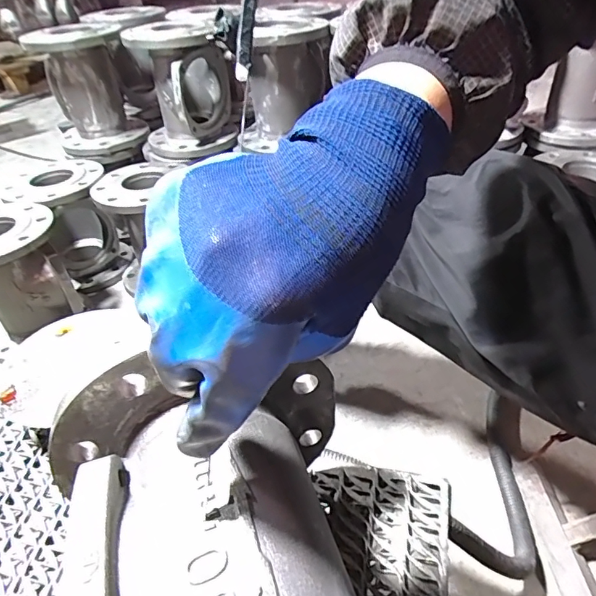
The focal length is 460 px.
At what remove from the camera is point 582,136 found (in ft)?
2.92

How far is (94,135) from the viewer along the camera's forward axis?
1.02 m

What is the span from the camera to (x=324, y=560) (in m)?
0.22

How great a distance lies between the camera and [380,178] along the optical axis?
17.5cm

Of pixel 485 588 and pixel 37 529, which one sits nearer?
pixel 37 529

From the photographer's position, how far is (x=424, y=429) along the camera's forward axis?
2.243 ft

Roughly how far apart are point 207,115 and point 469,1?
0.97 metres

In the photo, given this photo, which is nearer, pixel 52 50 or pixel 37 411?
pixel 37 411

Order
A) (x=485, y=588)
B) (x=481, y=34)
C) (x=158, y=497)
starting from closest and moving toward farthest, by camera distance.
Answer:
1. (x=481, y=34)
2. (x=158, y=497)
3. (x=485, y=588)

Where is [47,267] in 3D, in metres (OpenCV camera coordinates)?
(-0.427, -0.052, 0.788)

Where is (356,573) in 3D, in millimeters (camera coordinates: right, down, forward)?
(43, 205, 344)

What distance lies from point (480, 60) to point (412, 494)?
32.0 cm

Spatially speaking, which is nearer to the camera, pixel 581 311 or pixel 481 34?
pixel 481 34

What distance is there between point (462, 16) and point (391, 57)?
0.112ft

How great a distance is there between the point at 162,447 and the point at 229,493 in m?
0.06

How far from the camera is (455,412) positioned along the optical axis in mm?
702

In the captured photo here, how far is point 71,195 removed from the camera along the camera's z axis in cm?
86.4

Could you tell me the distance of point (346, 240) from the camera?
0.16m

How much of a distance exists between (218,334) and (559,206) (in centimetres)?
33.8

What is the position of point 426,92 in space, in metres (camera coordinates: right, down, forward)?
(0.060, -0.096, 0.216)

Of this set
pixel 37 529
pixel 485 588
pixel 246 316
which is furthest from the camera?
pixel 485 588

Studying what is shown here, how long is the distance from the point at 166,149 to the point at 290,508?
91.4 cm

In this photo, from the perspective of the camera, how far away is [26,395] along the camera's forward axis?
44.6cm
